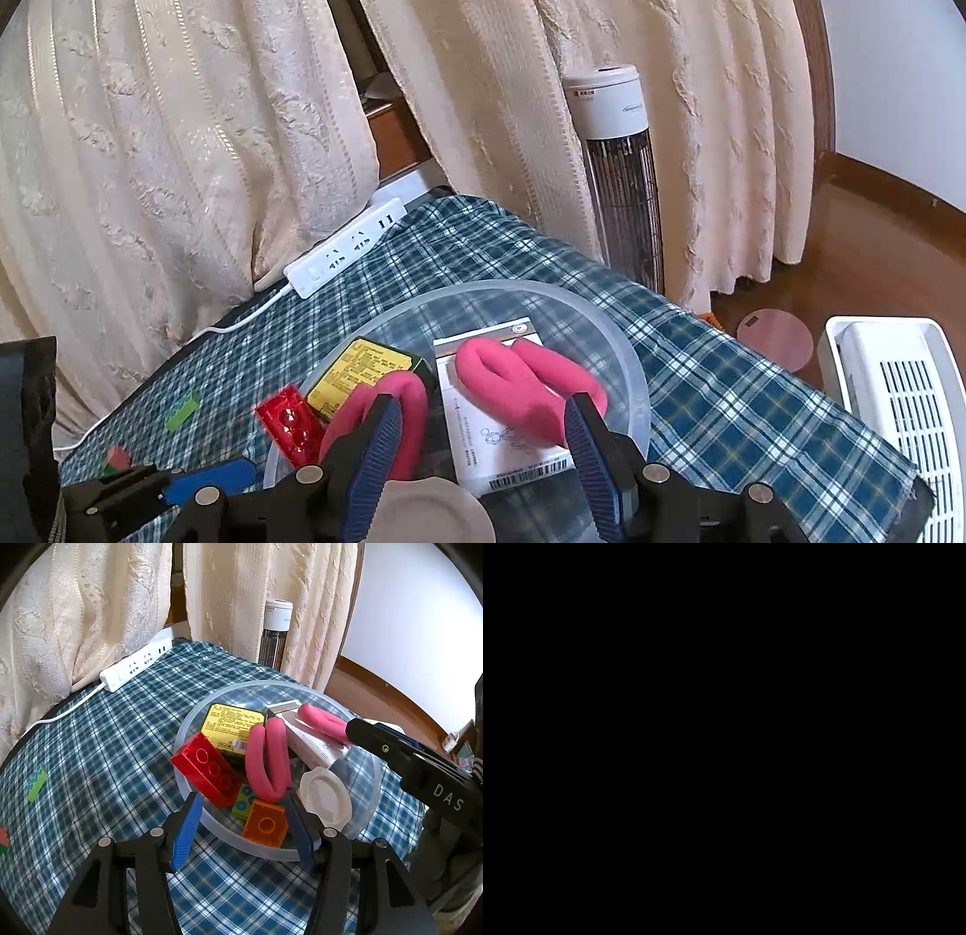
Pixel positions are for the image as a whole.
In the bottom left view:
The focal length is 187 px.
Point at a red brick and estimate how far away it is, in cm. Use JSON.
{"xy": [208, 769], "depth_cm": 15.0}
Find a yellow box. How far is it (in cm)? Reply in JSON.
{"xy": [232, 724], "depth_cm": 18.8}
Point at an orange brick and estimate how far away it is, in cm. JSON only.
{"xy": [265, 824], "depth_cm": 13.3}
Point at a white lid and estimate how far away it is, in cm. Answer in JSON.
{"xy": [326, 799], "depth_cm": 15.0}
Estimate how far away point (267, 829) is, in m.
0.13
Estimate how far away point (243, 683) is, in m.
0.24
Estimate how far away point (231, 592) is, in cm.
35.9
